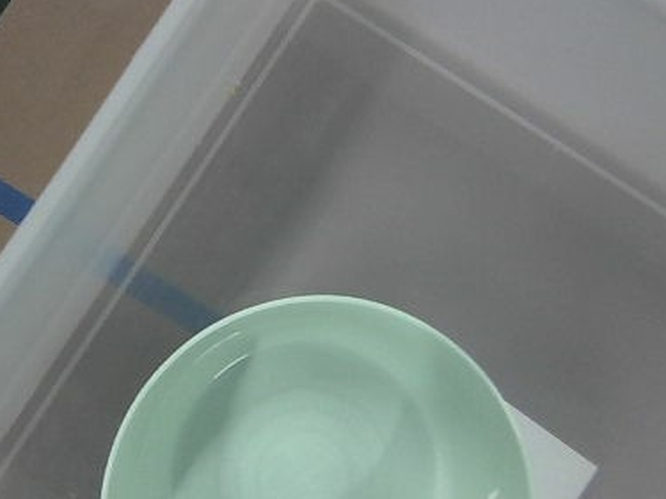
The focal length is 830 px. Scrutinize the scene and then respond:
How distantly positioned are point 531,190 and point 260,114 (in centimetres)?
10.4

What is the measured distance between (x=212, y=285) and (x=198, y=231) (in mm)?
20

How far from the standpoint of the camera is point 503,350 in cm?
30.8

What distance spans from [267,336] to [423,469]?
68mm

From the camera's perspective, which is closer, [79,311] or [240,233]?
[79,311]

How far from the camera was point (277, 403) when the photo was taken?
0.926 ft

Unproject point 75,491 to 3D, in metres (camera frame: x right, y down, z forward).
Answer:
(-0.090, 0.084, 0.287)

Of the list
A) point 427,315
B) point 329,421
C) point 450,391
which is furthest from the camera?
point 427,315

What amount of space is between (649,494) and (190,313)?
17.5 cm

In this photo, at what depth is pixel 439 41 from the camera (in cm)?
30.1

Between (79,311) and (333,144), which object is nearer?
(79,311)

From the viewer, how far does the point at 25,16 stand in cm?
29.2

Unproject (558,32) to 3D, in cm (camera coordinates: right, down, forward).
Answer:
(6.9, -6.7, 25.7)

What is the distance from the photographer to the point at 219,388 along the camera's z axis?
0.910 feet

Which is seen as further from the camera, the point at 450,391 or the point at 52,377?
the point at 52,377

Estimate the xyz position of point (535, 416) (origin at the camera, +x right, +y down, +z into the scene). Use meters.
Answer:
(0.072, 0.059, 0.309)

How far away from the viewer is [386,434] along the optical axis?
11.15 inches

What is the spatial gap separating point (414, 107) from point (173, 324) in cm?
11.9

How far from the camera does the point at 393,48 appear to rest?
1.009 feet

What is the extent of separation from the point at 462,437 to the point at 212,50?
0.142m

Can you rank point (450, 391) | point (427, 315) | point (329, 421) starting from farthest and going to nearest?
point (427, 315) > point (329, 421) > point (450, 391)

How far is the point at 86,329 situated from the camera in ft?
0.946

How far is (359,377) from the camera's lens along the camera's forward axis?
0.282 meters
